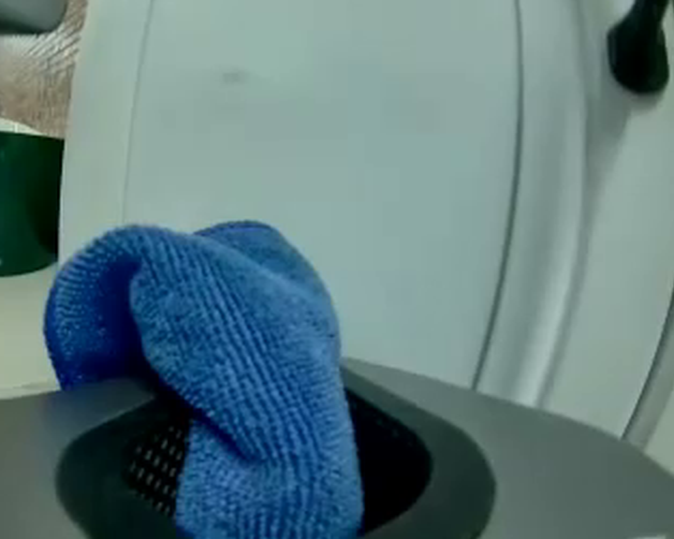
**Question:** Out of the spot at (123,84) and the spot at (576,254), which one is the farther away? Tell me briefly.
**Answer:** The spot at (123,84).

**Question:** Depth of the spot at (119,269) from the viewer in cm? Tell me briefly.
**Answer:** Close to 6.9 centimeters.

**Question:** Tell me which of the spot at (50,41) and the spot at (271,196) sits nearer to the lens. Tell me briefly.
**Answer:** The spot at (271,196).

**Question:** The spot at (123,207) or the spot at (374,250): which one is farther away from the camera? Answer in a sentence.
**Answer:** The spot at (123,207) is more distant.

